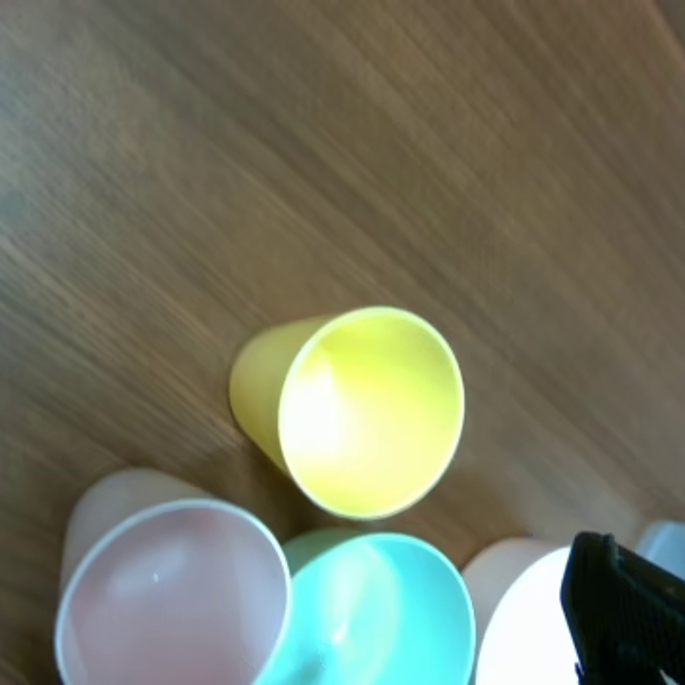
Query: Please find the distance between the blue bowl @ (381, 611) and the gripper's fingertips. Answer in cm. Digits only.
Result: 25.9
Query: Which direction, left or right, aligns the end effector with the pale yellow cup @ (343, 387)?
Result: right
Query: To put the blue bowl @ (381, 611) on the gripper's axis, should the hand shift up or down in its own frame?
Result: down
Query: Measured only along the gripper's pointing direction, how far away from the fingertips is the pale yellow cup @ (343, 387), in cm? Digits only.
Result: 18.1
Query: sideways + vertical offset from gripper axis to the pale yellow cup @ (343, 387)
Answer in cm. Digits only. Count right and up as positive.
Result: (3.4, -7.3)
